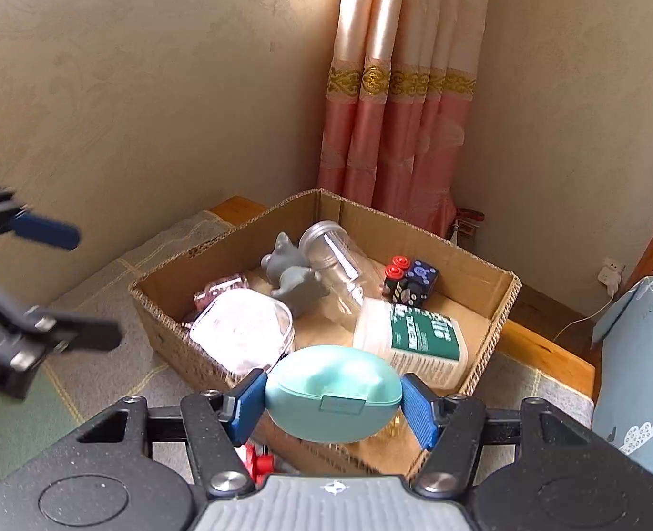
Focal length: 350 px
shallower of the spot at x=180, y=493 and the spot at x=50, y=410: the spot at x=180, y=493
teal egg-shaped case in view: yes
